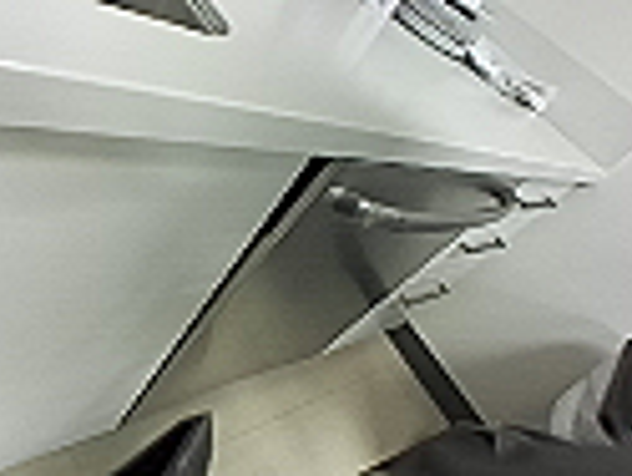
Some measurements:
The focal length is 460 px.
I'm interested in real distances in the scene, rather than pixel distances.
| distance between the point at (594,326) and the point at (513,240) | 31 centimetres |
| distance between the point at (487,382) and the point at (275,402) | 72 centimetres |
| distance between the point at (417,22) and the point at (583,43) | 53 centimetres |
